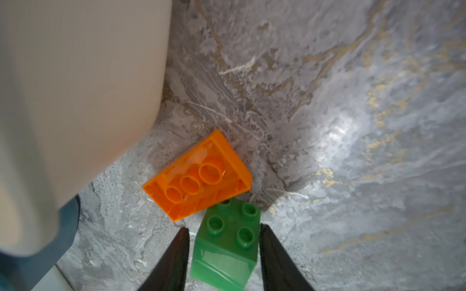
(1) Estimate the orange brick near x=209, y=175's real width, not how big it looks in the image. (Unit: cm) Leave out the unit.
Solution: 3.1
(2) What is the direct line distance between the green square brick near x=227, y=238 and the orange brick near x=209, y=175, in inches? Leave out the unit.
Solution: 1.3
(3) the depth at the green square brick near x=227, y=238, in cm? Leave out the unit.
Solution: 8.7
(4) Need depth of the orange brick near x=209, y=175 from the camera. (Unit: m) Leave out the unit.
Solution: 0.085
